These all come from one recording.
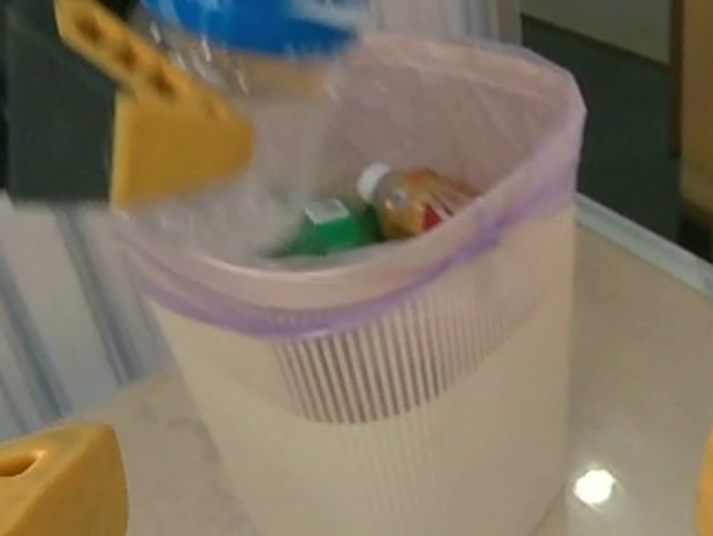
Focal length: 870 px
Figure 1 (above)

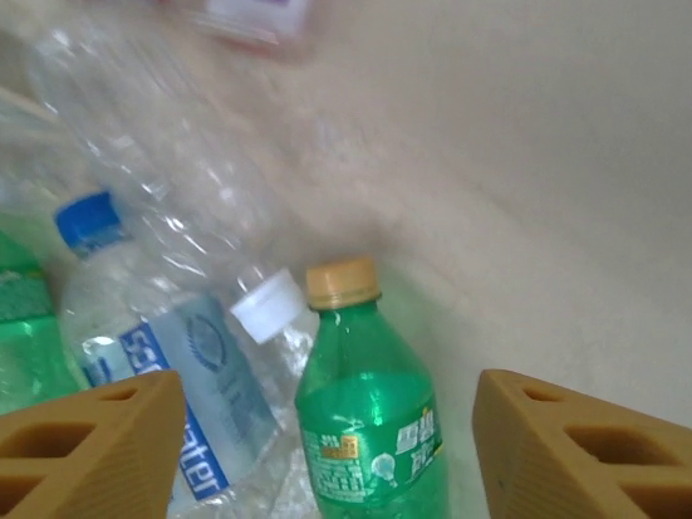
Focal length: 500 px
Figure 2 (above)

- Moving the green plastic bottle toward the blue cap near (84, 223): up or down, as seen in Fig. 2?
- up
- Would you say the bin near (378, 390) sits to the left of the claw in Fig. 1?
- yes
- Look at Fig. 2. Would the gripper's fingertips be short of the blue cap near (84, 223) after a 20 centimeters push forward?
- no
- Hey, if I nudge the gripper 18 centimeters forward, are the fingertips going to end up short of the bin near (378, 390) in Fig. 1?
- yes
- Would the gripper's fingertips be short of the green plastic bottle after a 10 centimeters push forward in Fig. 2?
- no
